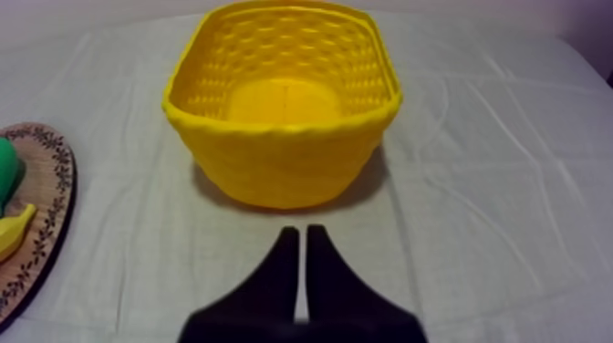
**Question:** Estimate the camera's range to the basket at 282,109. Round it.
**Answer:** roughly 0.39 metres

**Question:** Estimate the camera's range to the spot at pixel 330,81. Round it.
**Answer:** roughly 0.41 metres

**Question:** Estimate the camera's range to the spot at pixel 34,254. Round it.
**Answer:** roughly 0.24 metres

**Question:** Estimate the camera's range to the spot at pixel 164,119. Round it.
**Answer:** roughly 0.37 metres

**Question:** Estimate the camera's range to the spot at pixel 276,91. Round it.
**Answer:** roughly 0.40 metres

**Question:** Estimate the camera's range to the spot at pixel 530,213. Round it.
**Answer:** roughly 0.31 metres

